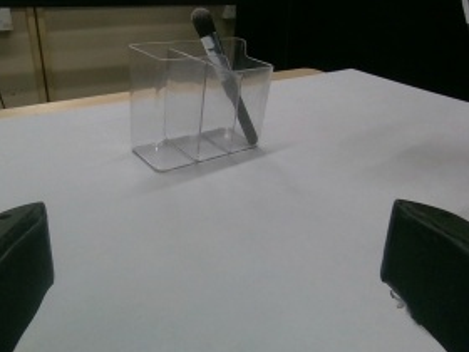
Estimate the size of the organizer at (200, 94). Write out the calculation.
Real size ≈ 13.1 cm
Edge pixels: (130, 105), (264, 103)
Size in pixels = √((264 - 130)² + (105 - 103)²) = 134 px
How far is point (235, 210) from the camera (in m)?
0.29
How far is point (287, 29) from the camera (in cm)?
148.1
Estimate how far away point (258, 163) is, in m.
0.36
